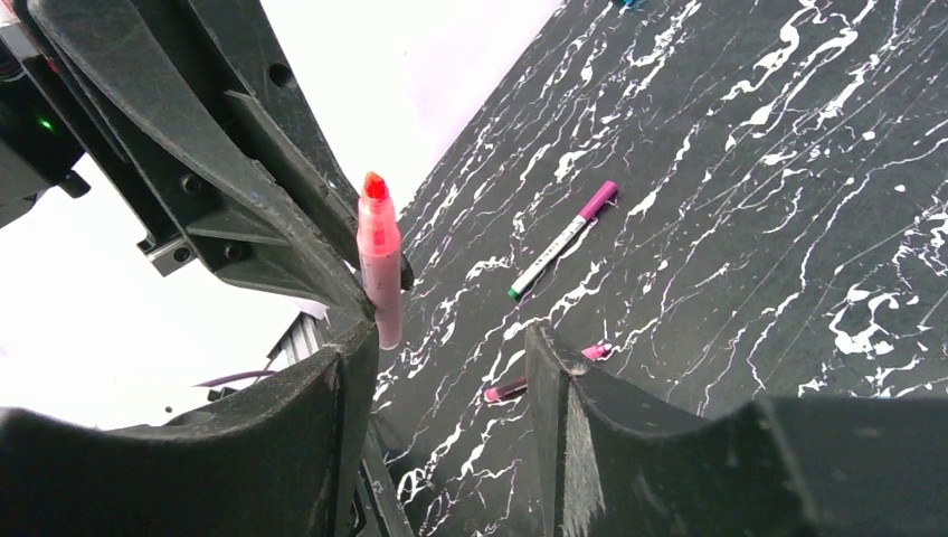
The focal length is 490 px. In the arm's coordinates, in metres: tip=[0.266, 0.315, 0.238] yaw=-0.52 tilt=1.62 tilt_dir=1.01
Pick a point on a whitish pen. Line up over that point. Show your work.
Whitish pen: pixel (559, 241)
Where the gripper would land: (449, 330)
Error right in the picture ≈ -0.057 m, after correcting for the viewing angle (in raw pixels, the point is right of the landing spot)
Error up in the picture ≈ 0.245 m
Picture right, in the arm's axes = (cos(yaw), sin(yaw)) = (cos(-0.52), sin(-0.52)) = (0.868, -0.497)
Picture up, in the arm's axes = (-sin(yaw), cos(yaw)) = (0.497, 0.868)
Move = error right × picture right + error up × picture up = -0.057 × (0.868, -0.497) + 0.245 × (0.497, 0.868) = (0.072, 0.241) m
Goal = tip + move = (0.266, 0.315) + (0.072, 0.241) = (0.338, 0.556) m
Distance to move = √(0.072² + 0.241²) = 0.252 m
Lined up before the move (within 0.02 m)? 0.252 ≥ 0.02, so no
